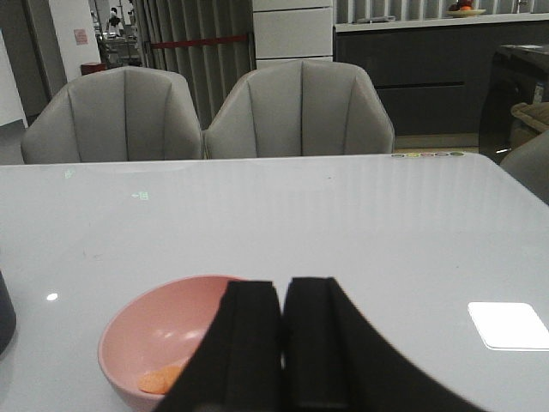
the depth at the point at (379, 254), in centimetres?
It's about 51.7 cm away.
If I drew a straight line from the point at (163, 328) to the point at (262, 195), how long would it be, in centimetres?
I'd say 36.5 cm.
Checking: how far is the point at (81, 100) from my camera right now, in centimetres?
Somewhere near 118.7 cm.
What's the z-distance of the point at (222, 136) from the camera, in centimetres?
The camera is 110.6 cm from the point at (222, 136).
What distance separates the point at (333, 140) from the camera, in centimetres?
I'd estimate 113.9 cm.
